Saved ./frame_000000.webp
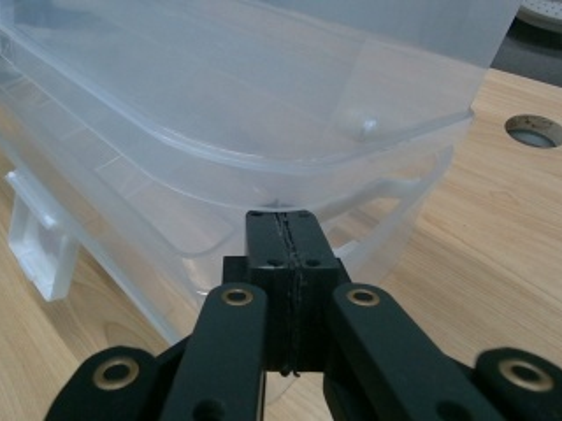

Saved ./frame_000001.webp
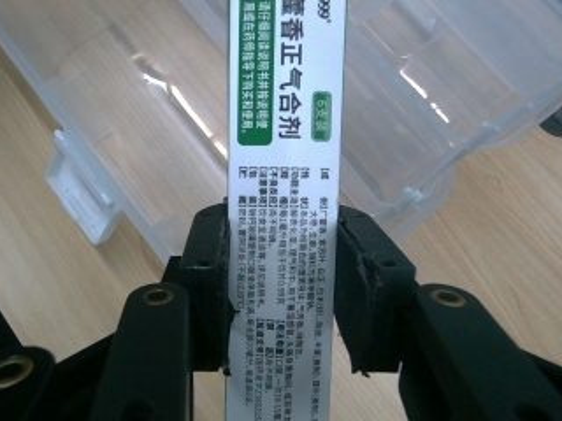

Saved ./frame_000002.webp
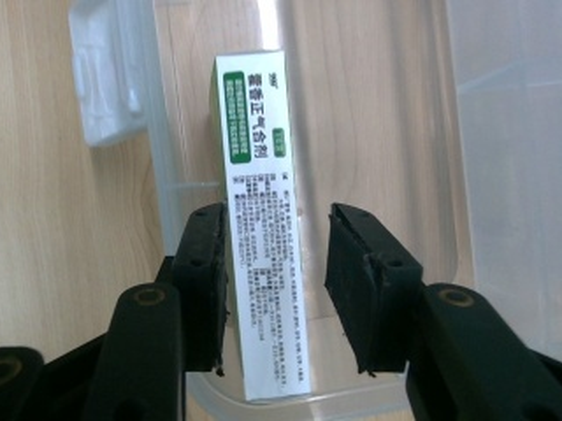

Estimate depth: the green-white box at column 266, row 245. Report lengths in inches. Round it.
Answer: About 6in from the camera.
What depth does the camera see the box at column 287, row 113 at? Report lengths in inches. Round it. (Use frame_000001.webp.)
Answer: The box at column 287, row 113 sits about 4in away.
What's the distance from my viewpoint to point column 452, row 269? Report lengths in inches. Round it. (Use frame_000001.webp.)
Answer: About 14in from the camera.
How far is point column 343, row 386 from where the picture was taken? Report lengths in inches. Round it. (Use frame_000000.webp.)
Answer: Depth: 3in.
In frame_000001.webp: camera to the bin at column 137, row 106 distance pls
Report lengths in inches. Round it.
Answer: It's 14in away.
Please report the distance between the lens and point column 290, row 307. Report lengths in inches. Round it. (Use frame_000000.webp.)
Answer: 3in from the camera.
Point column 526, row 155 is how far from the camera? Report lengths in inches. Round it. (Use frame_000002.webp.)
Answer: 11in or so.
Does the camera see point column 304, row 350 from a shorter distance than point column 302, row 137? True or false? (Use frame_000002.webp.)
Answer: True
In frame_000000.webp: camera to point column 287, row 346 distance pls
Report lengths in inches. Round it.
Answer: It's roughly 3in from the lens.
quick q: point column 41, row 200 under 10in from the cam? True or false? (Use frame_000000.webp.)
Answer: True
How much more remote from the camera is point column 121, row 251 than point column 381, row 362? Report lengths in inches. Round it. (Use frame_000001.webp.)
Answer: That's about 9in.
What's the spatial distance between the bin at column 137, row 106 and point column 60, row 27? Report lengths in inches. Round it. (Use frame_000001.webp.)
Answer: They're about 5in apart.
